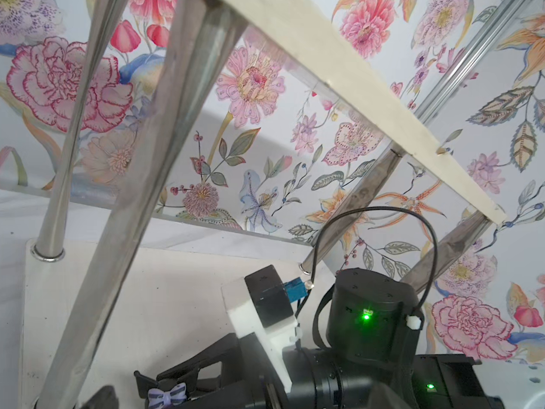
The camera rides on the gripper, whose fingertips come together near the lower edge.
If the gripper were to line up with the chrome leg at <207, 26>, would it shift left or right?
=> Left.
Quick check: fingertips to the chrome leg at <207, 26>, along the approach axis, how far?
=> 5.2 cm.
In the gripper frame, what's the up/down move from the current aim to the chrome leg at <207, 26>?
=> Up by 10.3 cm.
